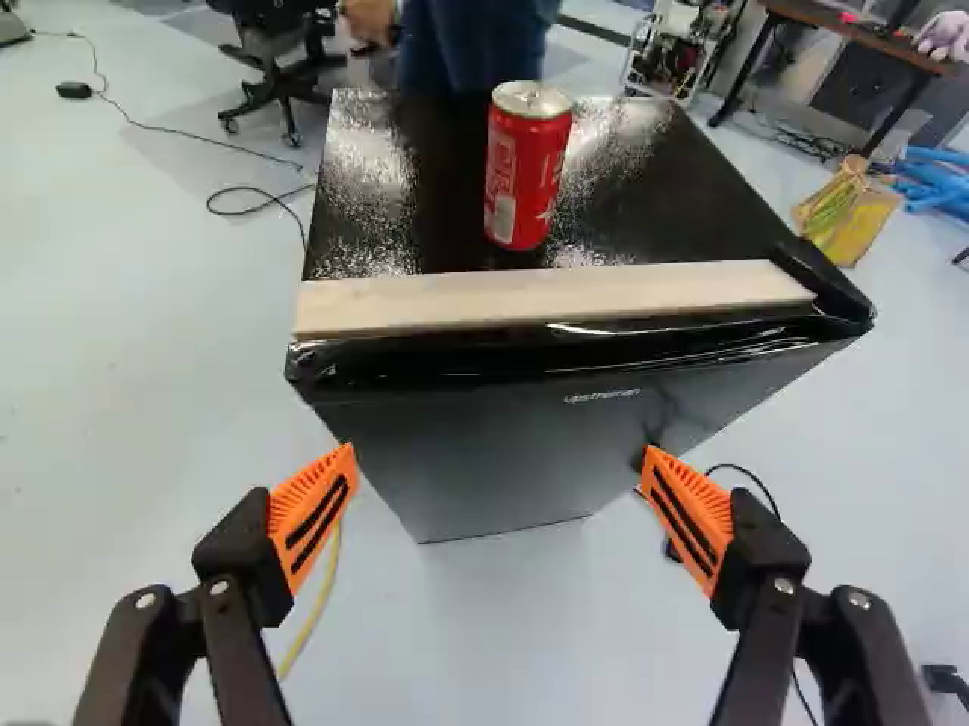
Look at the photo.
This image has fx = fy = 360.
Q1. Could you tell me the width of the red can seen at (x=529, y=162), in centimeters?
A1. 5.5

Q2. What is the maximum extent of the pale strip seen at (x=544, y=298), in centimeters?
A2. 42.5

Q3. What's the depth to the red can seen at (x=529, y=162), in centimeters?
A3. 24.9

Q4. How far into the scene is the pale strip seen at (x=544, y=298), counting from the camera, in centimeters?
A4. 28.5

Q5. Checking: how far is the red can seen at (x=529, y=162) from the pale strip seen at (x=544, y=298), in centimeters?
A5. 9.5

